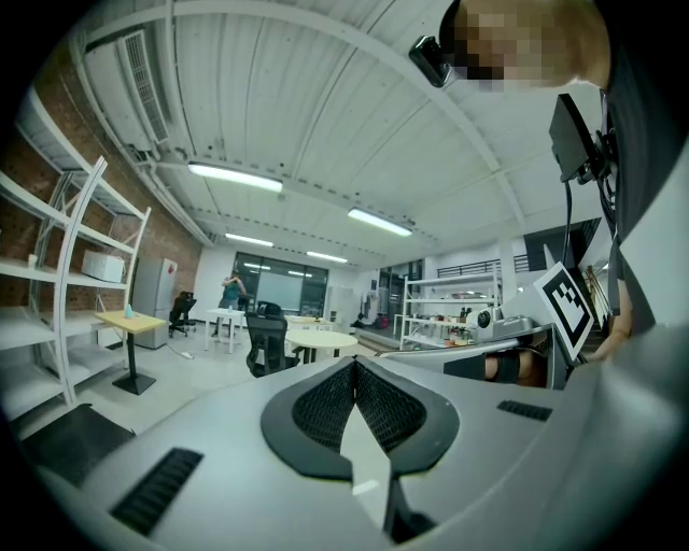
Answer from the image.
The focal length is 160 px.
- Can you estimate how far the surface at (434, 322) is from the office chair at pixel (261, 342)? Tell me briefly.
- They're about 302 centimetres apart.
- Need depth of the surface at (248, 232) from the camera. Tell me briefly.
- I'd say 410 centimetres.
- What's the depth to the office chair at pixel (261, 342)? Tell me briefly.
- That's 155 centimetres.
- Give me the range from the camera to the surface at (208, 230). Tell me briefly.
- Roughly 405 centimetres from the viewpoint.
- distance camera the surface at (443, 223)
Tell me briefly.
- I'd say 292 centimetres.
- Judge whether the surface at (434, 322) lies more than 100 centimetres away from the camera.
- yes
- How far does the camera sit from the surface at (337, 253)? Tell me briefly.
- I'd say 497 centimetres.
